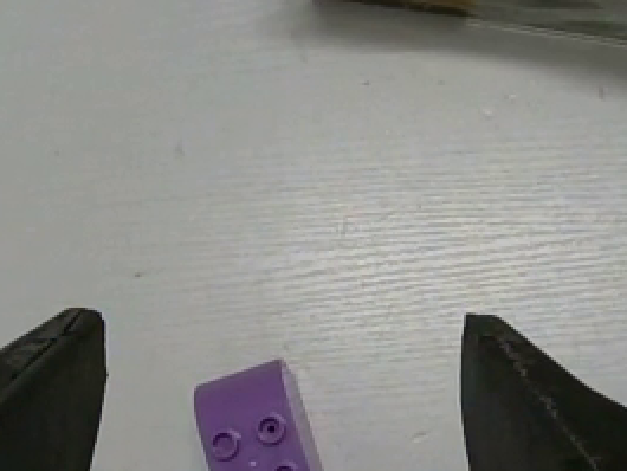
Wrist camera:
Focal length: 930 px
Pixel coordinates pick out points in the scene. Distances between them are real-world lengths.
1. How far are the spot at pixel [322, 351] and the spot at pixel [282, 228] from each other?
5.0 centimetres
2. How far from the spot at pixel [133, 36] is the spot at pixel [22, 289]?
11.3 centimetres
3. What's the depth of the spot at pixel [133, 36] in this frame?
38.5 centimetres
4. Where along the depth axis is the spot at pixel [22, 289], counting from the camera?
36.6 centimetres
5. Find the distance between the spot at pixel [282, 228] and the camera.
35.9 centimetres
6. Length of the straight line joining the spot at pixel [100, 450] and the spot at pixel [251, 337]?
7.1 centimetres
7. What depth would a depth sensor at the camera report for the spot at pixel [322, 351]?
34.7 centimetres
